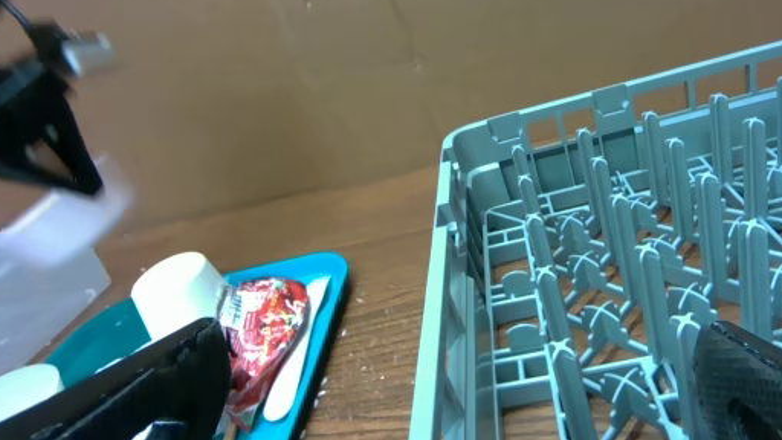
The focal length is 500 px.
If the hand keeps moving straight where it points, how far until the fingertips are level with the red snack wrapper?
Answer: 23.3 cm.
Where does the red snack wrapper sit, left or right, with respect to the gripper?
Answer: Left.
